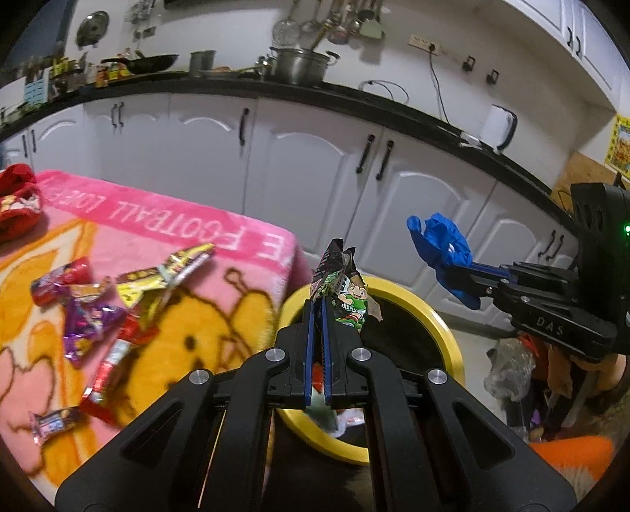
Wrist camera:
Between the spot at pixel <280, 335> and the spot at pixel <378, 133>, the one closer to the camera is the spot at pixel <280, 335>.
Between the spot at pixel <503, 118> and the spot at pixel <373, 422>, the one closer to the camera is the spot at pixel <373, 422>.
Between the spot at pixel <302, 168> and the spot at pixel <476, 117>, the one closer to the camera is the spot at pixel <302, 168>.
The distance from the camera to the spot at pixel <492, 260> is 73 centimeters.
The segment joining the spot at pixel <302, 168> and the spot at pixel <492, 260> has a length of 76 centimeters.
